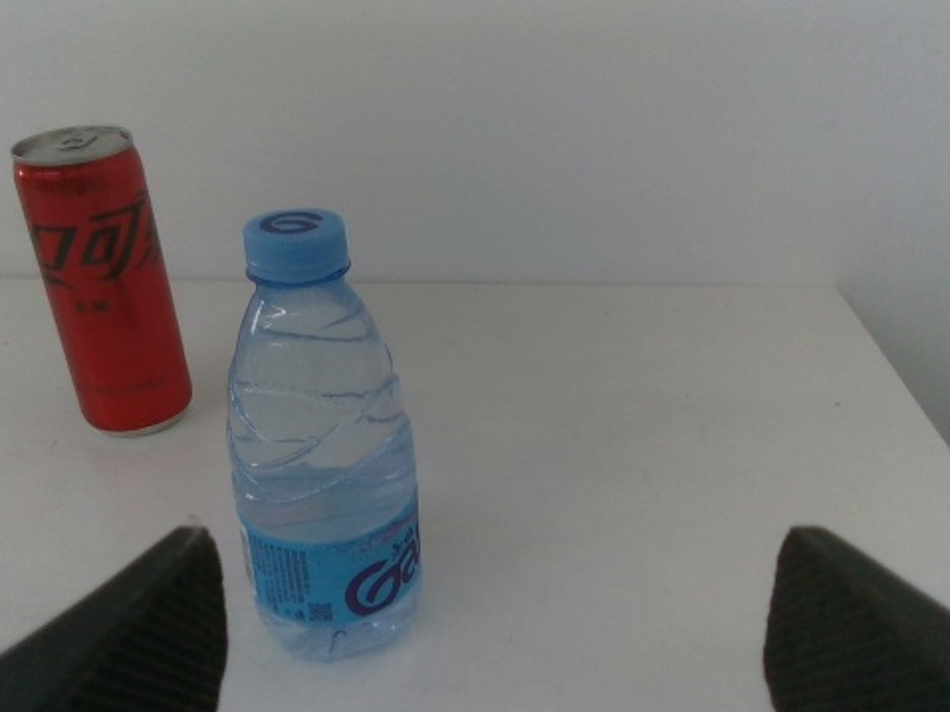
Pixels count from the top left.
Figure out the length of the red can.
157 millimeters.
